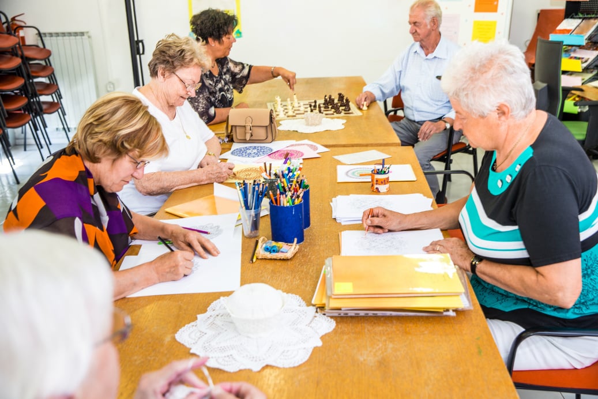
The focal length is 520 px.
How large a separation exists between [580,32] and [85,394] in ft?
17.0

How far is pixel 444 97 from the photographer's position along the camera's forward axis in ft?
12.3

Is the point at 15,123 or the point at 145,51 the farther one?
the point at 145,51

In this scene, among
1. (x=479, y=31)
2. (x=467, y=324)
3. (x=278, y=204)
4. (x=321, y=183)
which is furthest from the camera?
(x=479, y=31)

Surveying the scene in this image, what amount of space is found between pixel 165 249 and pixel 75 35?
477 centimetres

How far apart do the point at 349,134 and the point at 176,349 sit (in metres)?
1.92

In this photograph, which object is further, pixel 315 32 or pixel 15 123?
pixel 315 32

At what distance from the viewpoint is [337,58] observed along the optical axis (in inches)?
227

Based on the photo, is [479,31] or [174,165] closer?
[174,165]

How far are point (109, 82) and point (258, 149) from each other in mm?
3775

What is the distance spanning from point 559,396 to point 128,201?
1950 millimetres

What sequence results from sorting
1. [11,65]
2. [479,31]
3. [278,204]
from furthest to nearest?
[479,31] → [11,65] → [278,204]

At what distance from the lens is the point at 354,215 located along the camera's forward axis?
5.89ft

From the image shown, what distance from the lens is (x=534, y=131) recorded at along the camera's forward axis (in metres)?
1.47

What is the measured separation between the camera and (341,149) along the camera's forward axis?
2613 millimetres

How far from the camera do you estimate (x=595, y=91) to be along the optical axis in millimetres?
3820

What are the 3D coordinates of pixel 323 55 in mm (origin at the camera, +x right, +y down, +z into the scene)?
(265, -1583, 5750)

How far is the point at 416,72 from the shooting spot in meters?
3.83

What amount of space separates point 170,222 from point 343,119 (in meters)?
1.69

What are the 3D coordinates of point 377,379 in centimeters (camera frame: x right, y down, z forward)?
(16, 36, 106)

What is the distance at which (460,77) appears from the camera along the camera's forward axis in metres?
1.50

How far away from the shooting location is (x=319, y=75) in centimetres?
582

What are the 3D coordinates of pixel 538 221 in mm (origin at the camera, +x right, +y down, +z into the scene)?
(608, 56, 1330)
